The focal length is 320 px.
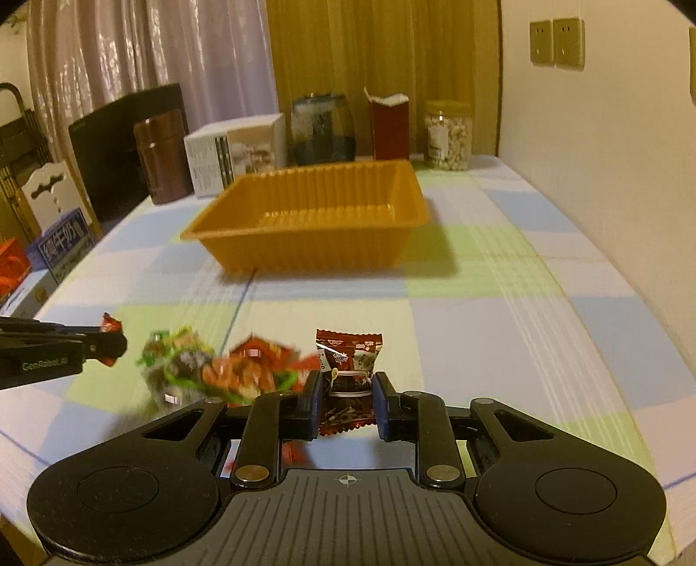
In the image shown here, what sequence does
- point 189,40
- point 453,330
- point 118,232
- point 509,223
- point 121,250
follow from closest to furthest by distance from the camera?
point 453,330, point 509,223, point 121,250, point 118,232, point 189,40

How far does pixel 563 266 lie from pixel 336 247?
0.913ft

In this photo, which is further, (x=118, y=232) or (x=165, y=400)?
(x=118, y=232)

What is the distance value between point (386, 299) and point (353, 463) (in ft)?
0.55

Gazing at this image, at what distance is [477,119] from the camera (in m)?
0.63

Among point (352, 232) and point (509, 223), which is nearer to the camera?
point (352, 232)

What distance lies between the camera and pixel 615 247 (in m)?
0.33

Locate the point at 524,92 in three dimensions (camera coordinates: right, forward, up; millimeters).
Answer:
(354, 484, 418)

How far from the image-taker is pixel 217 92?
1.25 m

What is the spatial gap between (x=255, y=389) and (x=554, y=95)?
2.004 ft

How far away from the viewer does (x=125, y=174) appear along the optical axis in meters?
0.77

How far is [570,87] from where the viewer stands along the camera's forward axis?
0.34m

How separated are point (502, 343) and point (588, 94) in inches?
15.84

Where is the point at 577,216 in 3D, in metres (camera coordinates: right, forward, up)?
(0.366, 0.413, 0.135)

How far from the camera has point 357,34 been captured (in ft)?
1.70

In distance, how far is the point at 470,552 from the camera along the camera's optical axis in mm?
36

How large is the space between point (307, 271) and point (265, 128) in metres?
0.33

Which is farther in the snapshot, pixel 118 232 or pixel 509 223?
pixel 118 232

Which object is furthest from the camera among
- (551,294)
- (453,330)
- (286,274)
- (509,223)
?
(509,223)

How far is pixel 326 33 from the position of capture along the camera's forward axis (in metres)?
0.52

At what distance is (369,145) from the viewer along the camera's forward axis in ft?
2.23

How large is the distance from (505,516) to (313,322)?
0.27m

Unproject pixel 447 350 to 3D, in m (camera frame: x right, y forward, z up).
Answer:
(0.083, 0.261, -0.041)
